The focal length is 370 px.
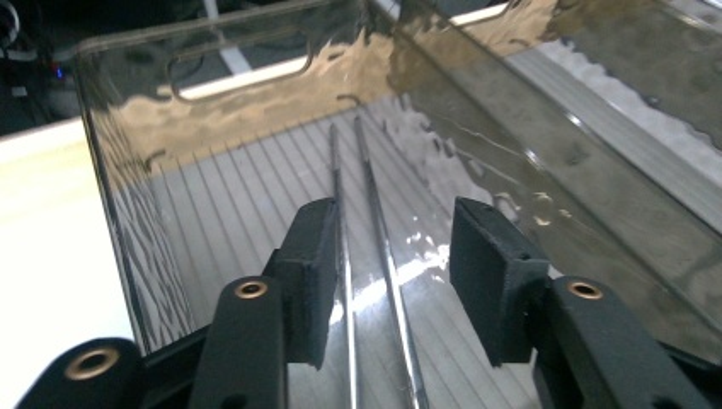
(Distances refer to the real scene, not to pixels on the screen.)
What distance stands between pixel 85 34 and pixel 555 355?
1.645 metres

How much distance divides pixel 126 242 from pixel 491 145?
0.150m

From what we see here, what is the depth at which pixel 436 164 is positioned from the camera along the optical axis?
214 millimetres

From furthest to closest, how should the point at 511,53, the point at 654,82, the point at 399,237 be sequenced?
1. the point at 511,53
2. the point at 654,82
3. the point at 399,237

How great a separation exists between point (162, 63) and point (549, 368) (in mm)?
214

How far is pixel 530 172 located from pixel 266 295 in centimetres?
13.0

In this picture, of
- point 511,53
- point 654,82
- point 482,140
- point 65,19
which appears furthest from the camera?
point 65,19

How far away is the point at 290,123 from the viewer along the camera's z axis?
25.3 cm

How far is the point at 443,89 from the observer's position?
0.187 m

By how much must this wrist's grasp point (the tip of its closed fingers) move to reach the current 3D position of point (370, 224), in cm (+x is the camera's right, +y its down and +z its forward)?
(-0.4, 0.3, 9.9)

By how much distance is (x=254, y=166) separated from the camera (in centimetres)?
23.0

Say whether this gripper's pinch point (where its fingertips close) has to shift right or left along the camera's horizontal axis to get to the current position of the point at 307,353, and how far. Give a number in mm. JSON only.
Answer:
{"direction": "left", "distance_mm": 21}

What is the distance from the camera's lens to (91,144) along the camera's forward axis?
0.448 ft

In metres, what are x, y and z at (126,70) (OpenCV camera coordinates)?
(-0.119, -0.068, 0.186)

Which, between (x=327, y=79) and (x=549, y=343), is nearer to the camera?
(x=549, y=343)

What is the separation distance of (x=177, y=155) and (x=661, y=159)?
0.332m

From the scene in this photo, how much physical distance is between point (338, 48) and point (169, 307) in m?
0.179

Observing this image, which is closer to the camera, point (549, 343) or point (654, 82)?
point (549, 343)

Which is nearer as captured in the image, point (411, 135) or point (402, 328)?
point (402, 328)

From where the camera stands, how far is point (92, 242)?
195 millimetres

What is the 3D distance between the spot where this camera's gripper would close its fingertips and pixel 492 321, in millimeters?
43

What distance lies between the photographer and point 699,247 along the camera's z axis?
14.0cm

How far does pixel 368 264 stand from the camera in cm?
19.8

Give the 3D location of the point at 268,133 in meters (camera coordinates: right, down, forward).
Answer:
(-0.062, -0.048, 0.247)

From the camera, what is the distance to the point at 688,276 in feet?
0.483

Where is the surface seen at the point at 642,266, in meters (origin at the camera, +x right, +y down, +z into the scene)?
(0.098, 0.021, 0.127)

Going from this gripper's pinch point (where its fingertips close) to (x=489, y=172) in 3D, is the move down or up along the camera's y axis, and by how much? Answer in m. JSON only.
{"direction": "up", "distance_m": 0.023}
